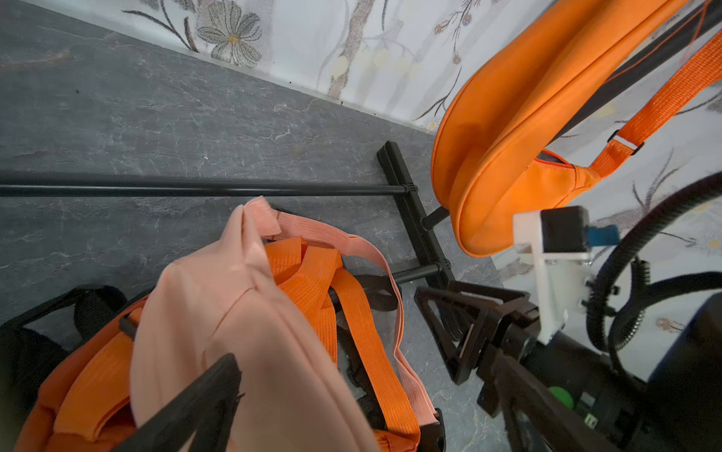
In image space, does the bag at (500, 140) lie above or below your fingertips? above
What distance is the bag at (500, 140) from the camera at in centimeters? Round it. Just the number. 19
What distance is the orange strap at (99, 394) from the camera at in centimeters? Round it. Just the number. 14
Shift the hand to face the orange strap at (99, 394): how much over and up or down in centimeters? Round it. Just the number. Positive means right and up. (-15, -5)
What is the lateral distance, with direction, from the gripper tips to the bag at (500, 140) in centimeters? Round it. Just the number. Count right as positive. +10
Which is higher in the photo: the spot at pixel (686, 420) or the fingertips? the fingertips
